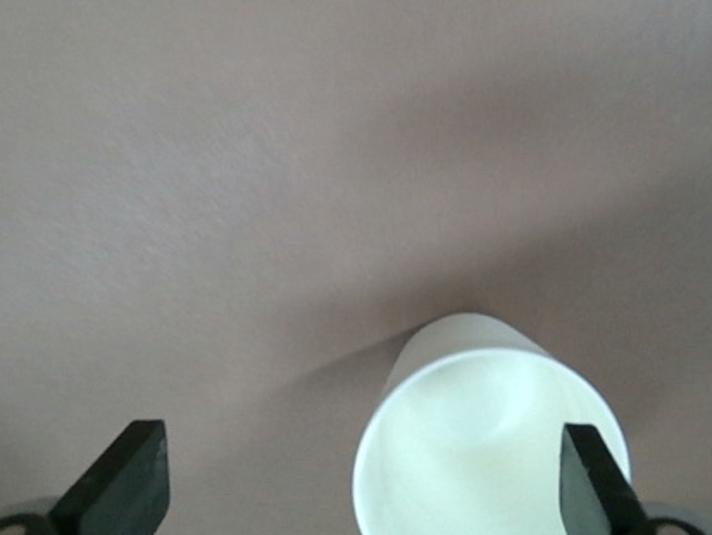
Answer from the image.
| sideways move to the cup | Right: 3 centimetres |
| the cup along-axis offset from fingertips | 9 centimetres |
